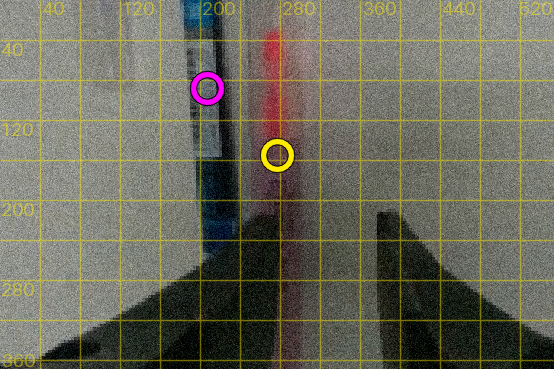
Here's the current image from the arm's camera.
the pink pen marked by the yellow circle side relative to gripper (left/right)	left
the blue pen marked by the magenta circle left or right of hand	left
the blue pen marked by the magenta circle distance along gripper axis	37 mm
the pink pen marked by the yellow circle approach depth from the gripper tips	22 mm
